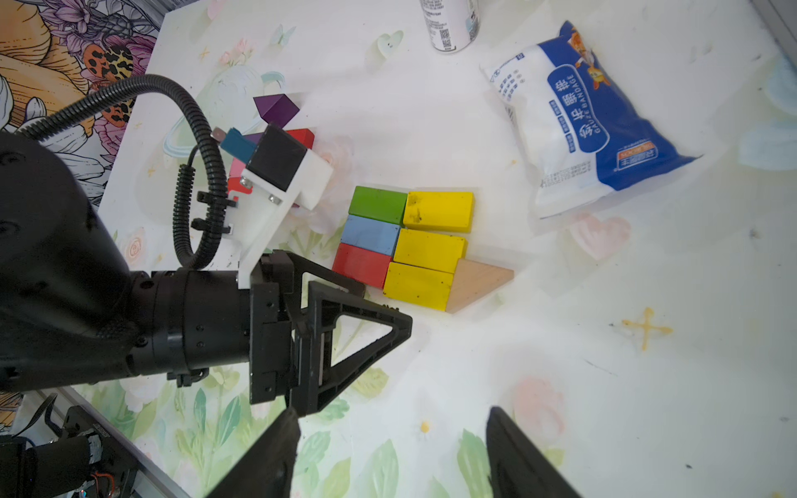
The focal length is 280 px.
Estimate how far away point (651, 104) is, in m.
0.212
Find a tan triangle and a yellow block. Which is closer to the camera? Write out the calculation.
Tan triangle: at (477, 277), depth ≈ 22.4 cm
Yellow block: at (441, 211), depth ≈ 24.9 cm
Comparison: 22.4 < 24.9
Closer: tan triangle
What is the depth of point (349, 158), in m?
0.321
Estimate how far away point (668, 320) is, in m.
0.185
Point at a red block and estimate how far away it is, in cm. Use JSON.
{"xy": [363, 265], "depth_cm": 27.0}
